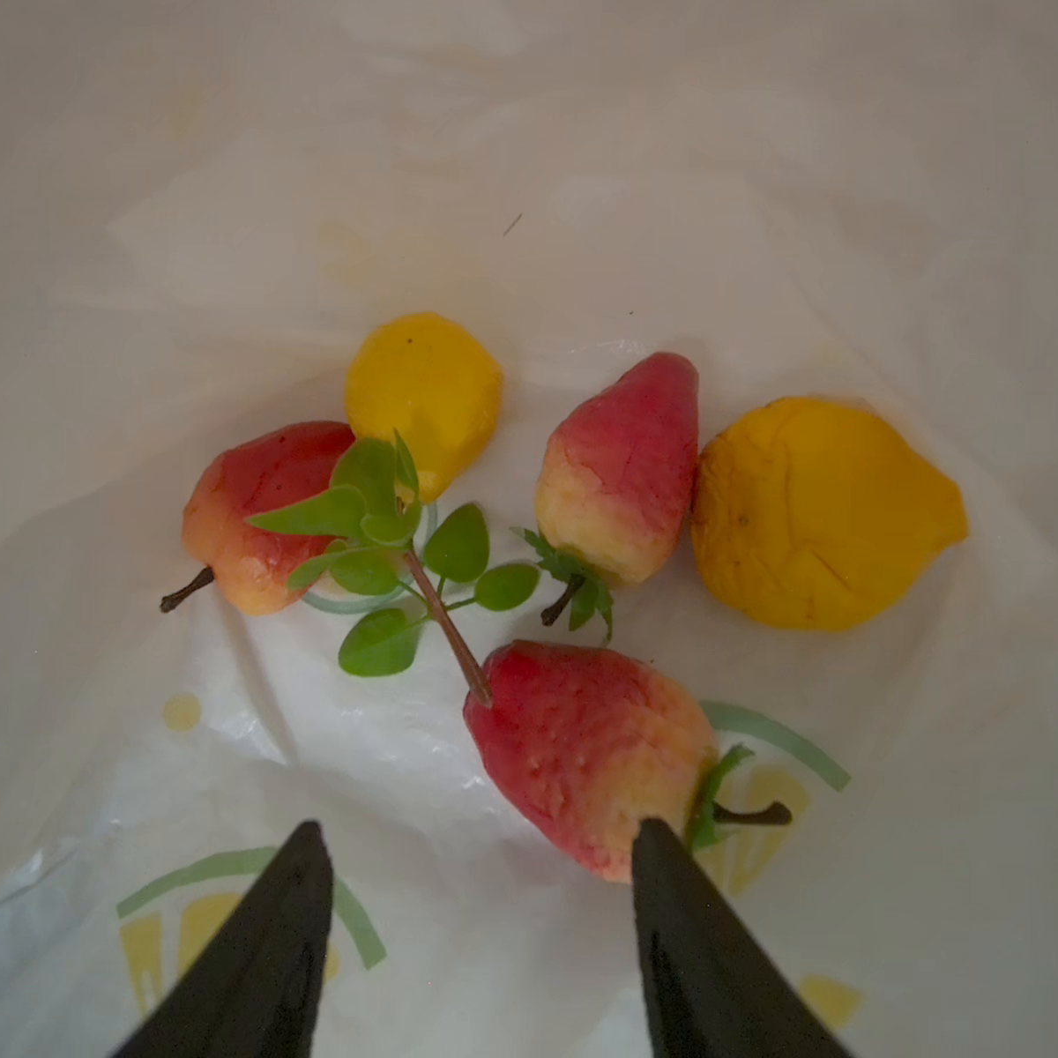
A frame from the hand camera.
Does the small yellow fruit have a width larger than 10 cm? Yes or no? -> No.
Depth of the small yellow fruit from the viewer? Use a full sentence. -> The camera sees the small yellow fruit at a depth of 20.7 cm.
Say the depth of the green sprig. Use a full sentence. -> Seen from the camera, the green sprig lies at a depth of 19.5 cm.
